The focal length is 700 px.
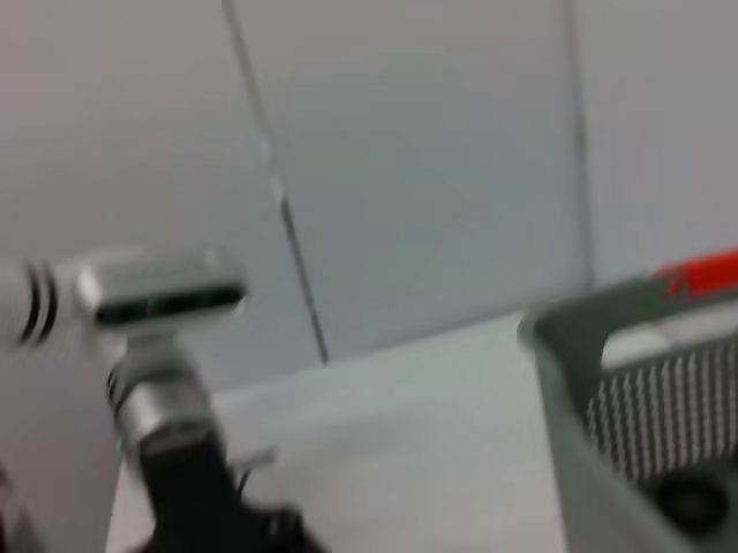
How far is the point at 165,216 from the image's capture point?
0.744 metres

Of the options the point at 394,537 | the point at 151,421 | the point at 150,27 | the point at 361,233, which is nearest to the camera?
the point at 151,421

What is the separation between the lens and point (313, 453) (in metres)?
0.674

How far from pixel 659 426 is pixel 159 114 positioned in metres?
0.536

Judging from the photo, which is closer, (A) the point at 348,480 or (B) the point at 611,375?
(B) the point at 611,375

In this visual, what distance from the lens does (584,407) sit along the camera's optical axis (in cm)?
49.0

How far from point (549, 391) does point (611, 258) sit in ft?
1.523

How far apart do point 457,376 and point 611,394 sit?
271 mm

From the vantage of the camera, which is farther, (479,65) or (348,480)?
(479,65)

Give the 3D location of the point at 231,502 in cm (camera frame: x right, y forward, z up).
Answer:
(-8.8, 42.5, -13.5)

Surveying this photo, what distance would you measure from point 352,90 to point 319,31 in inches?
2.58

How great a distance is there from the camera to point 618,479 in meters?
0.344

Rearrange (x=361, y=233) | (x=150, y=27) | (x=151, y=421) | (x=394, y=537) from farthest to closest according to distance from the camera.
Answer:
(x=361, y=233) → (x=150, y=27) → (x=394, y=537) → (x=151, y=421)

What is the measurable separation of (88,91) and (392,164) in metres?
0.313

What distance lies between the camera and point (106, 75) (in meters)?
0.678

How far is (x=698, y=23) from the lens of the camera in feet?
1.975

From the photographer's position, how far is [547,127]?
0.785 m

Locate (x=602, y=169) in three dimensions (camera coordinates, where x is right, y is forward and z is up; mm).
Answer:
(256, 795, 124)

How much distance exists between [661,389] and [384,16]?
0.442 meters

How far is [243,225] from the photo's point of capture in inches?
30.07

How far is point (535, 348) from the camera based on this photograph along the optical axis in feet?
1.399

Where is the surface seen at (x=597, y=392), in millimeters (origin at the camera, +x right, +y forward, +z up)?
(154, 489, -79)

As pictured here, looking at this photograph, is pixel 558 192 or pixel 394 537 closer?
pixel 394 537
